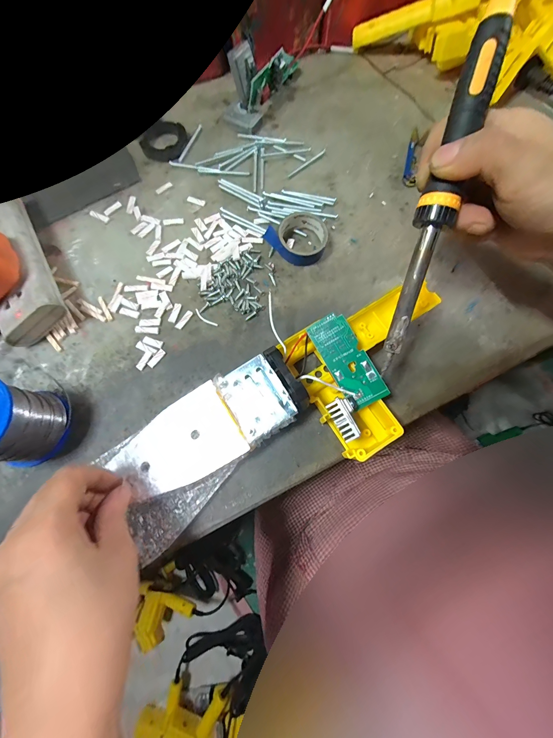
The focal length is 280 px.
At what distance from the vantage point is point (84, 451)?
0.244 metres

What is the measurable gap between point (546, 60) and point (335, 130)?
0.268 m

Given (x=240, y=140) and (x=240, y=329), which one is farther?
(x=240, y=140)

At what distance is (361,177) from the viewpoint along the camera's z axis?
0.337m

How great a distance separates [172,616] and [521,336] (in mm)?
1108

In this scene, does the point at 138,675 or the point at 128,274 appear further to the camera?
the point at 138,675

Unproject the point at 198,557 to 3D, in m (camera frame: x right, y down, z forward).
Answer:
(-0.244, 0.586, 0.876)

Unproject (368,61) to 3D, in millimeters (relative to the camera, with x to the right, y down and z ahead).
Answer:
(132, -440, 403)

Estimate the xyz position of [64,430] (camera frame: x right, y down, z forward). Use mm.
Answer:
(-187, 54, 248)

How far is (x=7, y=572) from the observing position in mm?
138

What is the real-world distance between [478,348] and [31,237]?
0.447 m

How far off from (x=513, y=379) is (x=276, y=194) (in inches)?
50.13

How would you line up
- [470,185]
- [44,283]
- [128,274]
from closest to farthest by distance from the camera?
[470,185], [44,283], [128,274]

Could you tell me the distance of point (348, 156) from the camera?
13.62 inches

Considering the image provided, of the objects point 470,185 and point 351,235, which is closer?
point 470,185

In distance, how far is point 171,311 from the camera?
0.284 m

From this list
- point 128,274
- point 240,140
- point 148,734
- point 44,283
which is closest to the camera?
point 44,283

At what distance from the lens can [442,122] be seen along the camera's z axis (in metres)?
0.172

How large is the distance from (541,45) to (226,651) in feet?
4.562

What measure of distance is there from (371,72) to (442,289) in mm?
352

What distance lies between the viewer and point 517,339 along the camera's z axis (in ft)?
0.887

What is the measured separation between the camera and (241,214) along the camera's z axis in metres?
0.319

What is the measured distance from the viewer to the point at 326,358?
0.239 meters
